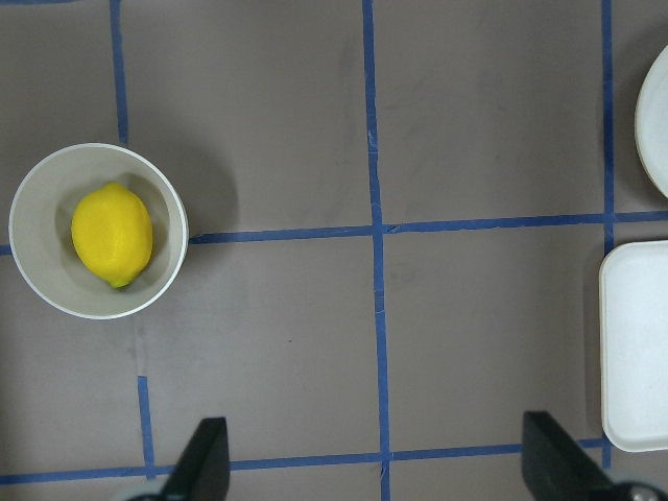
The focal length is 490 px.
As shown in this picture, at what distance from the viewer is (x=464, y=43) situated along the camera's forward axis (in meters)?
0.48

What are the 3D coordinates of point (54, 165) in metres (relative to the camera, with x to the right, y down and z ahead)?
(-0.242, -0.073, 0.416)

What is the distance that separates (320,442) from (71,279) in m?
0.29

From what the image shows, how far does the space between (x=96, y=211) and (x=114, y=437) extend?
24.2cm

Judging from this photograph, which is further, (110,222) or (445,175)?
(445,175)

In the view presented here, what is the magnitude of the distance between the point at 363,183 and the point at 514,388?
26.7 centimetres

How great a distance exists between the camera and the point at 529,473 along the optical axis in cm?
14.1

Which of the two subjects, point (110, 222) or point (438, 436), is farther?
point (438, 436)

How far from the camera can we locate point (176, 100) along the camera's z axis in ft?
1.56

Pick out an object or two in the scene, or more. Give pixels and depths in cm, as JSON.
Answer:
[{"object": "bowl", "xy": [41, 261], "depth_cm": 43.3}]

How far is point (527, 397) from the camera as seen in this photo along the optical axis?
51.1 centimetres

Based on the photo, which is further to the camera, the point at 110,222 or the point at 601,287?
the point at 601,287

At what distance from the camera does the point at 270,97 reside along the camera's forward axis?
1.563 ft

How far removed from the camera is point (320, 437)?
0.51m

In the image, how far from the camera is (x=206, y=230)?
1.598 feet

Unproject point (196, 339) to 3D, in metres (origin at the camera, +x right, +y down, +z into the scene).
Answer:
(-0.142, 0.091, 0.496)

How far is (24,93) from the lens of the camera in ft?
1.54

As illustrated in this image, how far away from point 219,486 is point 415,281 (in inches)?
14.93
